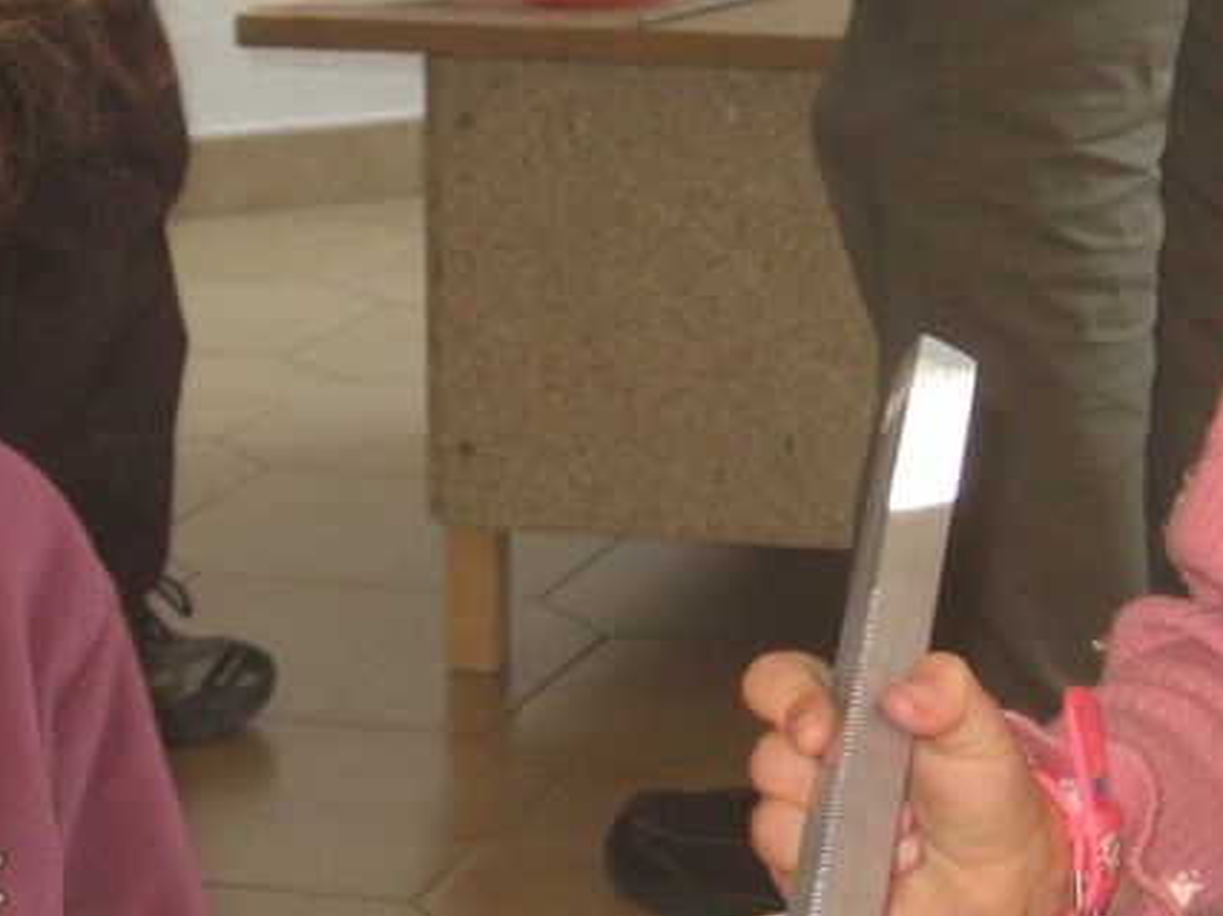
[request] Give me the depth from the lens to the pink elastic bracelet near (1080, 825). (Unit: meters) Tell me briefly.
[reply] 1.46 metres, roughly.
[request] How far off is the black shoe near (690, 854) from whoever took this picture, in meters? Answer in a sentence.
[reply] The depth is 2.45 metres.
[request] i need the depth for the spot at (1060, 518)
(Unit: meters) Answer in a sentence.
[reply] The spot at (1060, 518) sits about 2.11 metres away.
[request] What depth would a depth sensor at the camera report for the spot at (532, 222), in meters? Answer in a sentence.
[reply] The depth is 2.86 metres.
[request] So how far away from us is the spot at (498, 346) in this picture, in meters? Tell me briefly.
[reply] 2.87 metres from the camera.
